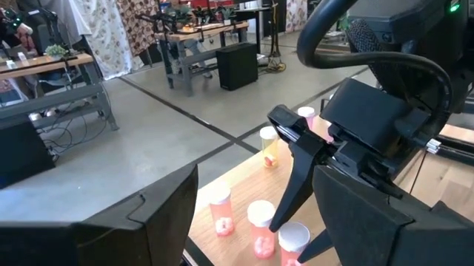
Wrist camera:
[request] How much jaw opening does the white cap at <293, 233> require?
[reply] It's about 26 millimetres across.
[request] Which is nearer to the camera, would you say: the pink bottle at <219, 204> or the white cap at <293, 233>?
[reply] The white cap sits closer.
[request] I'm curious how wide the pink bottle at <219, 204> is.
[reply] Probably around 23 millimetres.
